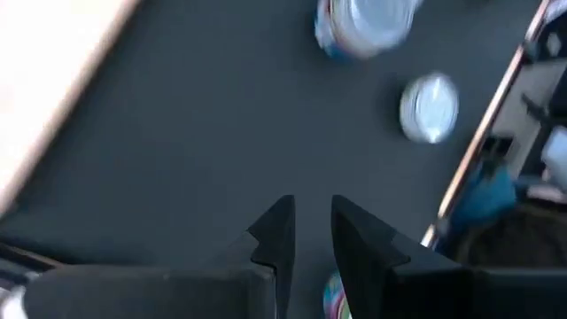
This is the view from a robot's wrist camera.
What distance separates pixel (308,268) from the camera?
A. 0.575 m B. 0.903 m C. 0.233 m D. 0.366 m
D. 0.366 m
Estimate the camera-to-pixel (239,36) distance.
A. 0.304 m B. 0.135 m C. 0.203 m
A. 0.304 m
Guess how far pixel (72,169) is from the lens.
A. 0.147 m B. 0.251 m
B. 0.251 m
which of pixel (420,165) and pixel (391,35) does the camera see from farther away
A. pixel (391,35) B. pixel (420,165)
B. pixel (420,165)
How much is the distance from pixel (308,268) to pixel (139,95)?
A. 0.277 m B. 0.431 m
A. 0.277 m
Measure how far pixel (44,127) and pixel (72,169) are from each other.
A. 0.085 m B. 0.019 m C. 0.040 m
C. 0.040 m
